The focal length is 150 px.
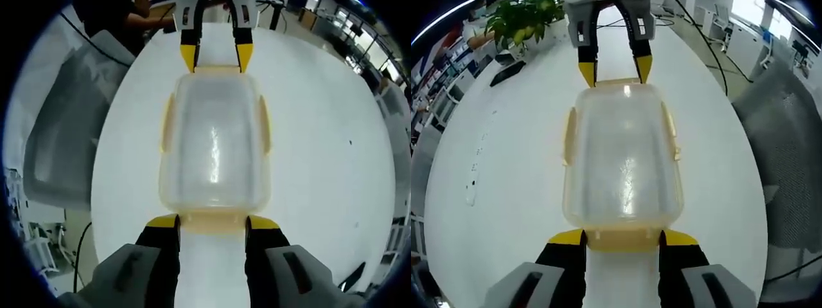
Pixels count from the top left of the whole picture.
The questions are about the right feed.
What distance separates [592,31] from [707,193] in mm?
257

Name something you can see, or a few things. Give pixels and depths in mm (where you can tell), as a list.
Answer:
- white table (503, 170): 232 mm
- clear plastic container (622, 151)
- black cable (709, 47)
- potted plant (525, 18)

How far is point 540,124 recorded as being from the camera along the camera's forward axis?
269 mm

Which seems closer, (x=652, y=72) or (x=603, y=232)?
(x=603, y=232)

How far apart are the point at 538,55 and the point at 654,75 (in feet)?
1.598

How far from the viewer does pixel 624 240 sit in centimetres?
10.8

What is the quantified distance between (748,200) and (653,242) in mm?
189

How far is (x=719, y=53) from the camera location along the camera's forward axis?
6.933 ft

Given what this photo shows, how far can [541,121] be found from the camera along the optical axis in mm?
272

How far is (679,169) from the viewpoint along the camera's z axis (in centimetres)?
20.3

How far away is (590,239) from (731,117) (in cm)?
32.1

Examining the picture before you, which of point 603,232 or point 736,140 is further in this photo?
point 736,140

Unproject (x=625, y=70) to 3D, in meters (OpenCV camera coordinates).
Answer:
(0.018, -0.199, 0.323)

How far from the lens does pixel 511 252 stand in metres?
0.163

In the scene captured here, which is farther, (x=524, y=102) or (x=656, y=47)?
(x=656, y=47)

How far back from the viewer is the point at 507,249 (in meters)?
0.165

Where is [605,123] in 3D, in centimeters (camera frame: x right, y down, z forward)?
(-1.5, -4.0, 19.9)

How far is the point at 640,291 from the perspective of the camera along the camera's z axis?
0.435 feet
